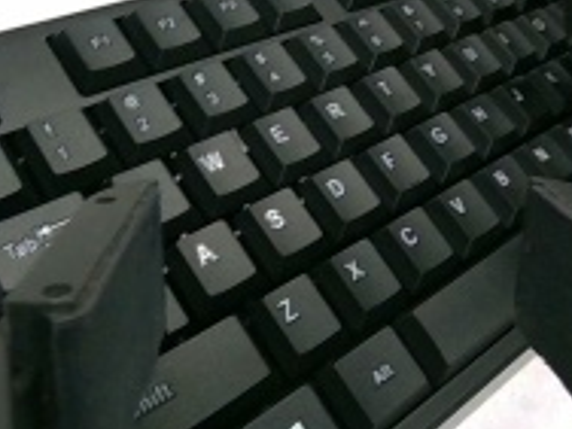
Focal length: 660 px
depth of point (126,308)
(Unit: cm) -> 8.1 cm.
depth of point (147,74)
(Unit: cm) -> 16.0 cm.
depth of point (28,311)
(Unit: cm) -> 6.6 cm.
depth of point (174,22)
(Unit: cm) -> 16.4 cm.
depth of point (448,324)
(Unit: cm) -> 15.1 cm.
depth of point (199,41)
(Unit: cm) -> 16.5 cm.
